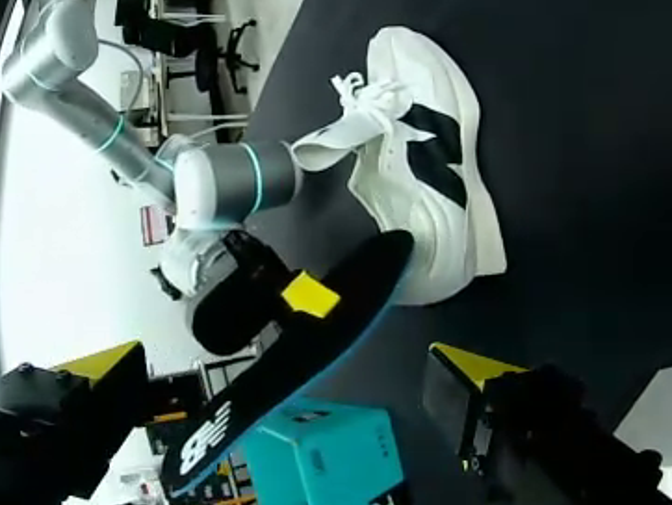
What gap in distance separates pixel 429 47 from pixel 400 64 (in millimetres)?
38

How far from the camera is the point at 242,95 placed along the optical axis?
129.72 inches

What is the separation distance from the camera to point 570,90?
25.8cm

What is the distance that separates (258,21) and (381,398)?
10.086 ft

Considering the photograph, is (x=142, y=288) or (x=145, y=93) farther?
(x=145, y=93)

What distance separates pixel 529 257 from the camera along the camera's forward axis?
328mm

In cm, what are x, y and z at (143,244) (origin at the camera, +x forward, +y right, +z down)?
(309.1, -164.3, -4.1)

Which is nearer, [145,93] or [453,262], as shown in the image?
[453,262]

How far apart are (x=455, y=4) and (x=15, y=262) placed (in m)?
3.612

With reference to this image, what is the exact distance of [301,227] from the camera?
751 mm

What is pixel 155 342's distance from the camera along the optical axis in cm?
293.7

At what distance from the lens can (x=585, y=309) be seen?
28.1 centimetres

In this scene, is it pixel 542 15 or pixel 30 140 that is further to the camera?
pixel 30 140

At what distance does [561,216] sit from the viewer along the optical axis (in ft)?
0.963

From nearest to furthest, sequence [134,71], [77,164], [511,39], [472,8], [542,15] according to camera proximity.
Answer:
[542,15] → [511,39] → [472,8] → [77,164] → [134,71]

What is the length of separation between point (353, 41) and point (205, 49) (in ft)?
9.603

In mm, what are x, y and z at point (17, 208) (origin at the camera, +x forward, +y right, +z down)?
(2624, -2801, -299)

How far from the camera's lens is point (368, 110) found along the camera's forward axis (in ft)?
1.107

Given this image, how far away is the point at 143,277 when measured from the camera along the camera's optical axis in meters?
3.031

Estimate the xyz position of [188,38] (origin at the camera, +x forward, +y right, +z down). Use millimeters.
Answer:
(2700, -1186, -1747)

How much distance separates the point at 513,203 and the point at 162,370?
125.05 inches

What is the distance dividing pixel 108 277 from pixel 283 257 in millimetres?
2714

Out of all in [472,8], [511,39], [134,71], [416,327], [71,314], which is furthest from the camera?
[134,71]
